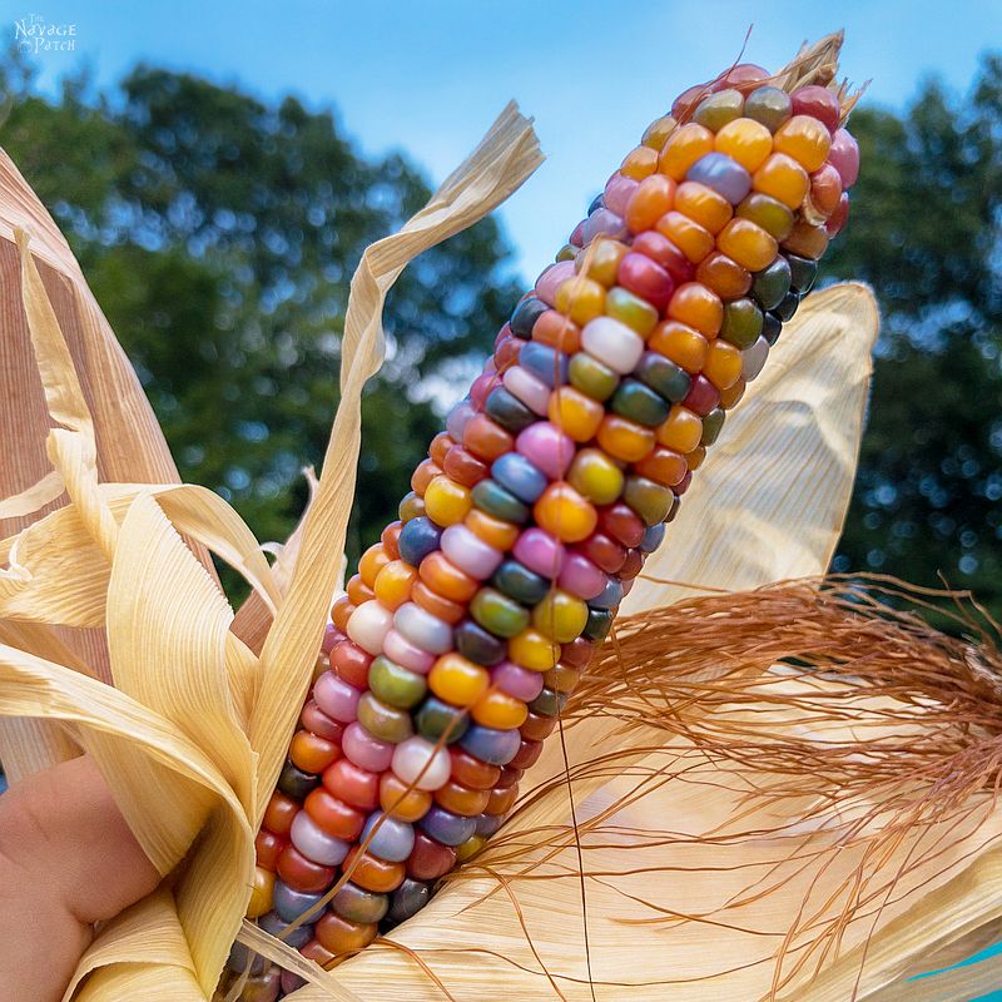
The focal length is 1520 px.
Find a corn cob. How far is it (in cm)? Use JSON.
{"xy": [544, 509], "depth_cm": 20.9}
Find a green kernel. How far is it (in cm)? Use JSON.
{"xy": [640, 403], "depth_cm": 20.7}
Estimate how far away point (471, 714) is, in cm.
21.6
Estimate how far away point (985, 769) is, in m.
0.244
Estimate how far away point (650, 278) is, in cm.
20.7
